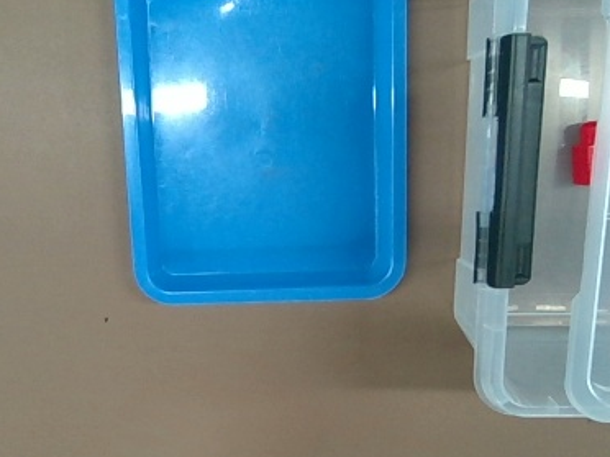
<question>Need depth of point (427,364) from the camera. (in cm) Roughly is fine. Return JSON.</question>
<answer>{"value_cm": 67}</answer>
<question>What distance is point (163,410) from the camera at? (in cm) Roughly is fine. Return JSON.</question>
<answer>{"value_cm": 66}</answer>
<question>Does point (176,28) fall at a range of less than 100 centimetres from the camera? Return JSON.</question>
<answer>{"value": true}</answer>
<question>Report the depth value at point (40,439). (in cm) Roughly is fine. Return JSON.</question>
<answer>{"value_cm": 65}</answer>
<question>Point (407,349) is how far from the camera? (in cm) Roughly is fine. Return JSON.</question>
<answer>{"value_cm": 66}</answer>
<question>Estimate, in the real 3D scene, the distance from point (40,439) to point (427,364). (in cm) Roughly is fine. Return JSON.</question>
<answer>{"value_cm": 42}</answer>
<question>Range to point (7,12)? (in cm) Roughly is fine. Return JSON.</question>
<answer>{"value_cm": 60}</answer>
